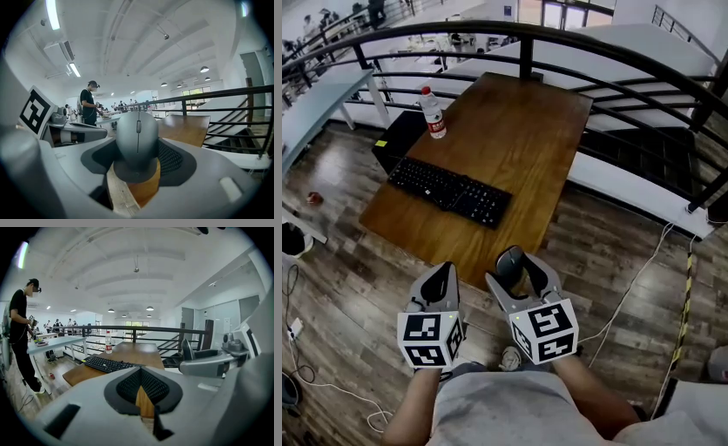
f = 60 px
Operator: How far does the spot at [184, 107] lie from the point of view of this shot (m)? No need to be exact.
Robot: Roughly 0.9 metres.
Operator: checking depth order, the spot at [171, 115] or the grey mouse @ [137, 132] nearer the camera?
Robot: The grey mouse @ [137, 132].
Operator: Estimate the extra distance from the camera to the spot at [170, 83] compared with the spot at [168, 59]. In m, please. No need to be exact.
Robot: Roughly 2.7 metres.
Operator: need distance the spot at [169, 59] to the grey mouse @ [137, 132]
In m, please. No need to be exact.
Robot: Roughly 4.8 metres.
